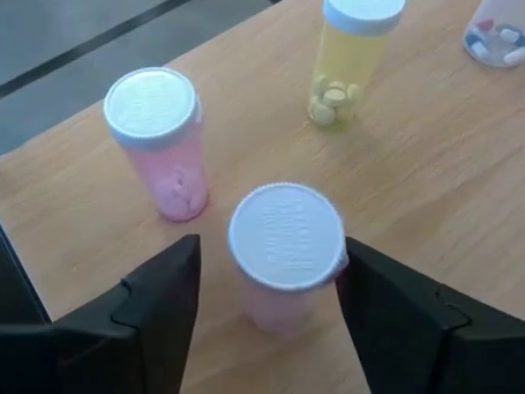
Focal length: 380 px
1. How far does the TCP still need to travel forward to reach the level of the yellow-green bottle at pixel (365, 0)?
4.0 cm.
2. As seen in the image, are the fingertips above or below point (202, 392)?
Above.
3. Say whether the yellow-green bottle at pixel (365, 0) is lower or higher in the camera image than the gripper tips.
Higher.
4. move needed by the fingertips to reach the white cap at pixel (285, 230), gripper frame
Right 0.0 cm; up 1.8 cm; back 2.0 cm.
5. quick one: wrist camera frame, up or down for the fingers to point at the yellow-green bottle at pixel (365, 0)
Up.
